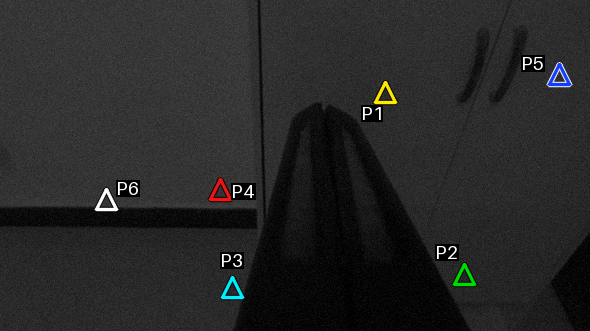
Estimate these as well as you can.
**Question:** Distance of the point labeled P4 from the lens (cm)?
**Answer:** 110.4 cm

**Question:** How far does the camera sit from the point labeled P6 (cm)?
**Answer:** 112.1 cm

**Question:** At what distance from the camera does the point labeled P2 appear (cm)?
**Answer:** 86.7 cm

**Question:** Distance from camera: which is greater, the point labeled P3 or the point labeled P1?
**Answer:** The point labeled P3

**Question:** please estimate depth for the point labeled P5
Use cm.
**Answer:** 53.6 cm

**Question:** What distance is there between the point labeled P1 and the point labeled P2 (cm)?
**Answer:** 48.0 cm

